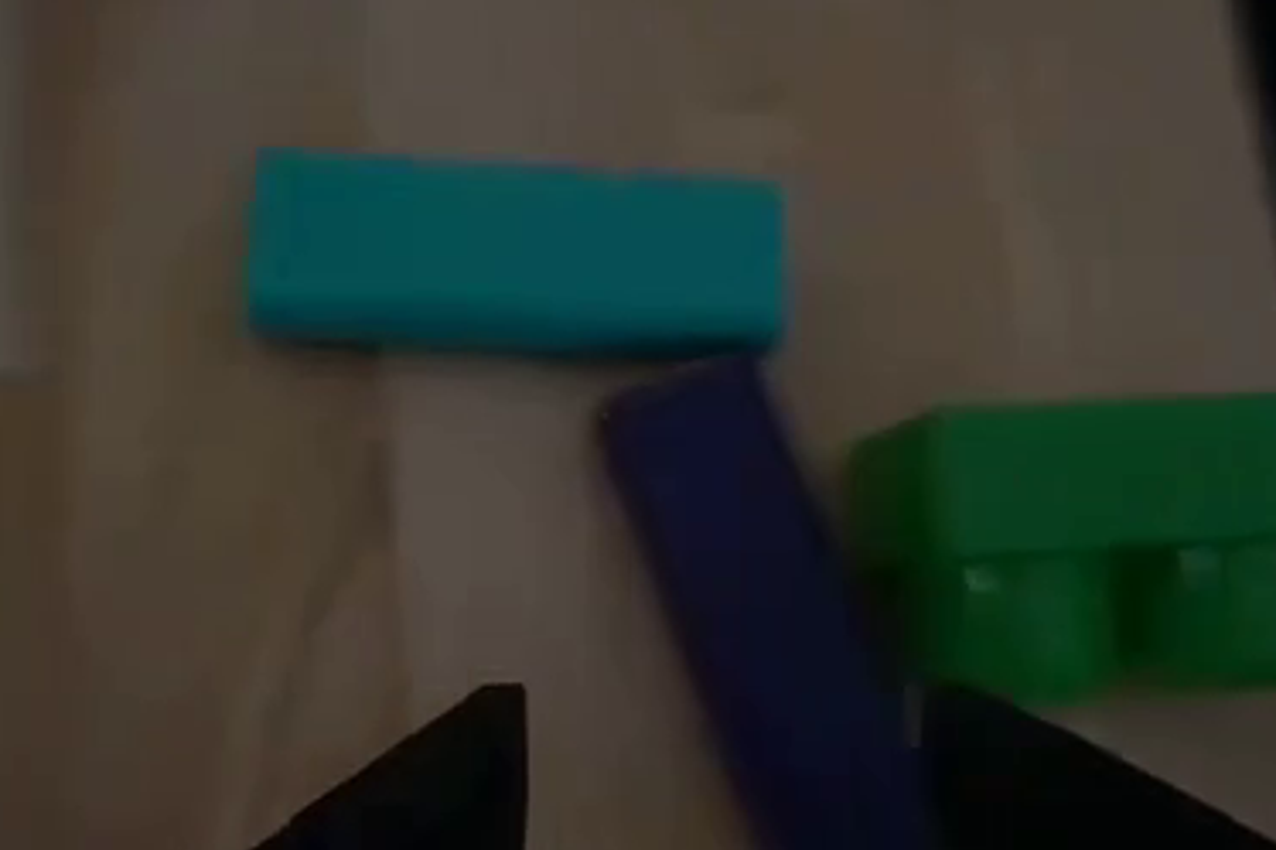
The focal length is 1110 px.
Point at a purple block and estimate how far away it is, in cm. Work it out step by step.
Pixel: (759, 626)
Opposite edges: (686, 671), (858, 604)
Apparent size = √((858 − 686)² + (671 − 604)²) = 185 px
Physical size ≈ 2.5 cm
Depth = focal length × physical size ÷ apparent size = 1110 × 2.5 ÷ 185 = 15.0 cm
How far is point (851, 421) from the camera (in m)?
0.170
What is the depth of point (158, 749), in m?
0.149
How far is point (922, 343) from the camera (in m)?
0.173
